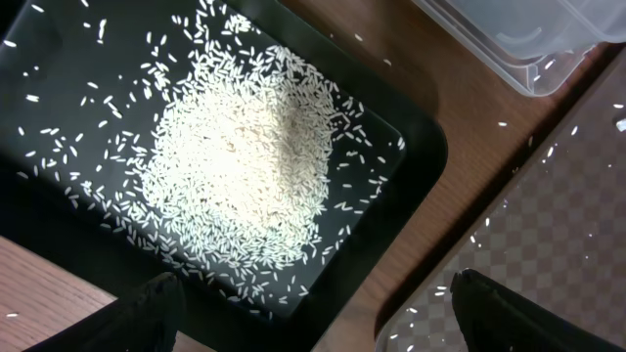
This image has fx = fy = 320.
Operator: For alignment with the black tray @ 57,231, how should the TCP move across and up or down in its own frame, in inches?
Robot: left by 6.2 in; down by 1.7 in
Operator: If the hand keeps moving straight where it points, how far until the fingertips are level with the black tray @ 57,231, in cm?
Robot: 8.7 cm
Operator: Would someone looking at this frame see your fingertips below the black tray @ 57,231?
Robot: yes
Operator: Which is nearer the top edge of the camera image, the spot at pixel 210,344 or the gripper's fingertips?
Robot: the gripper's fingertips
